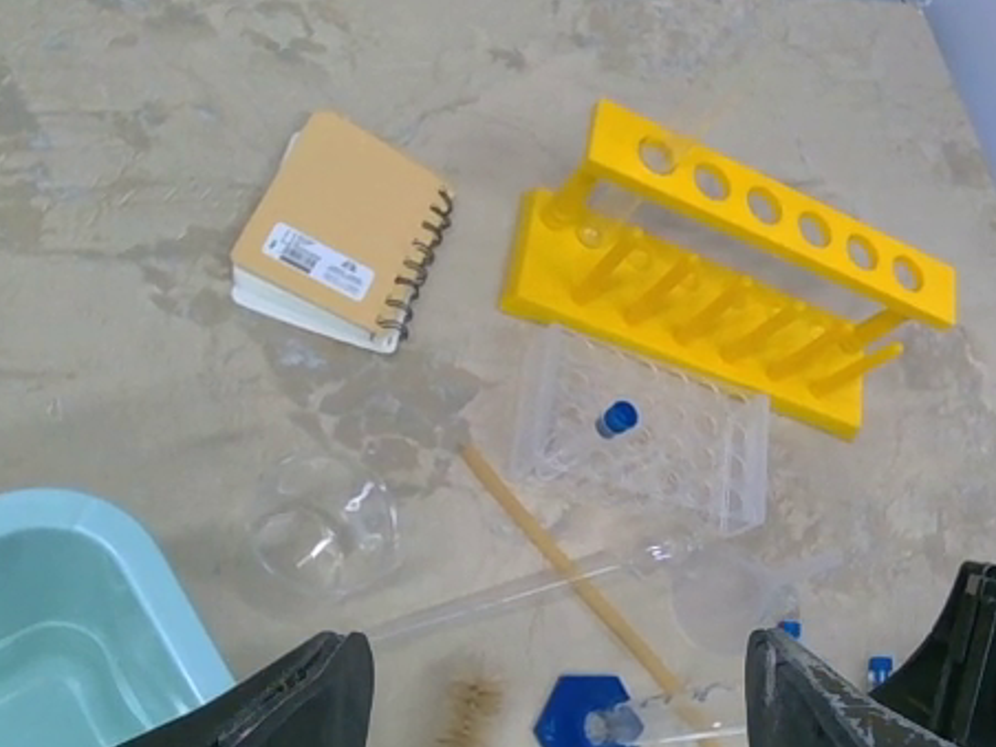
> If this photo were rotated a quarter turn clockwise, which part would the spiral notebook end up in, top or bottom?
top
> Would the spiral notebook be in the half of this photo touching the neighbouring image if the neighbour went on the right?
no
